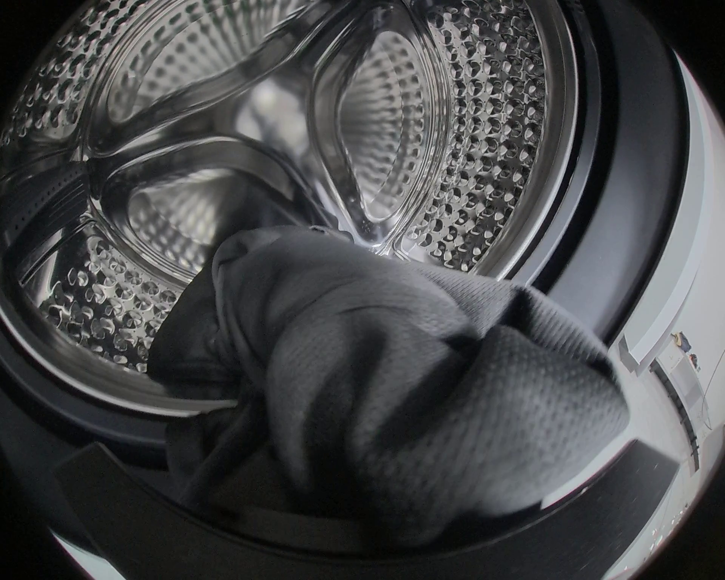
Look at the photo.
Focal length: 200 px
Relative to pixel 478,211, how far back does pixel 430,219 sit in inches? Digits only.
2.7
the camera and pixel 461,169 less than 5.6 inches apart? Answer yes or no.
no
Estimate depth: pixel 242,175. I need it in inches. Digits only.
7.0
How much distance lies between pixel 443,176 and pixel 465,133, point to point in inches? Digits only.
2.9
